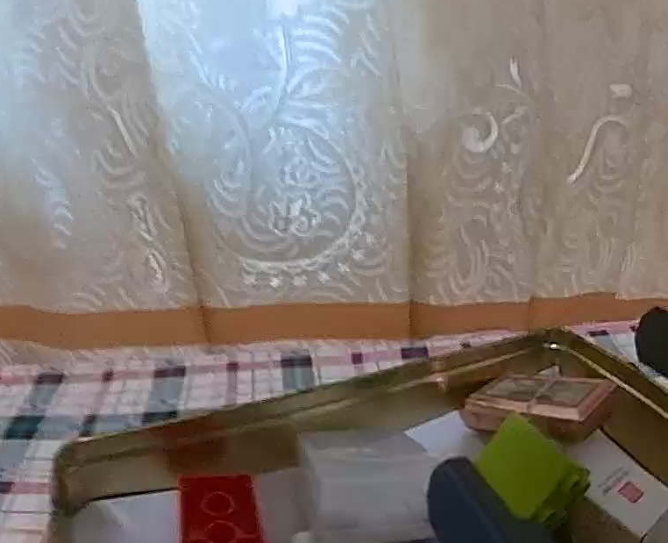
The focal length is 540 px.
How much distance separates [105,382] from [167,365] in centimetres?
4.4

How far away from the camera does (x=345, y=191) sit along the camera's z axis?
340mm

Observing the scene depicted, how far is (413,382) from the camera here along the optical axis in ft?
0.86

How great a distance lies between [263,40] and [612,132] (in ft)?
0.84

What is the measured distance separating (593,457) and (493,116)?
22.2cm

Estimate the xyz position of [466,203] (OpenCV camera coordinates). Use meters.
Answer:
(0.094, -0.047, 0.366)

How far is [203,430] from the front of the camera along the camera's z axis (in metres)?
0.21

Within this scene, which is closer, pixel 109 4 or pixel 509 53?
pixel 109 4

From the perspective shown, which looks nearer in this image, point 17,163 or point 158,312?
point 17,163

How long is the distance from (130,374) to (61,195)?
128 millimetres

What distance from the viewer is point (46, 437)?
267 millimetres

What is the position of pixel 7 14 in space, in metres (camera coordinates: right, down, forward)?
(-0.188, -0.165, 0.257)

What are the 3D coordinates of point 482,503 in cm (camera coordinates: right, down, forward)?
(2.9, 4.1, 8.9)

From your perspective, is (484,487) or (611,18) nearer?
(484,487)

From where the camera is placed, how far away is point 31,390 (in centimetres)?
30.7

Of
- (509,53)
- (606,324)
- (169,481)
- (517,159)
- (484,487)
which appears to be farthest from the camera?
(606,324)

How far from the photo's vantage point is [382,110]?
32.2 centimetres

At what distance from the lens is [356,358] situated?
365 mm

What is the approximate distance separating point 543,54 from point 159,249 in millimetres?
294

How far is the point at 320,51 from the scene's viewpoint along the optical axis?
0.978 ft

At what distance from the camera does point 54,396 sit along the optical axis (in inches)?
12.00

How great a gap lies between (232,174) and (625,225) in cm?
31.0

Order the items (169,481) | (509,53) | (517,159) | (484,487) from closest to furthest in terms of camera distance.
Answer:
(484,487) < (169,481) < (509,53) < (517,159)
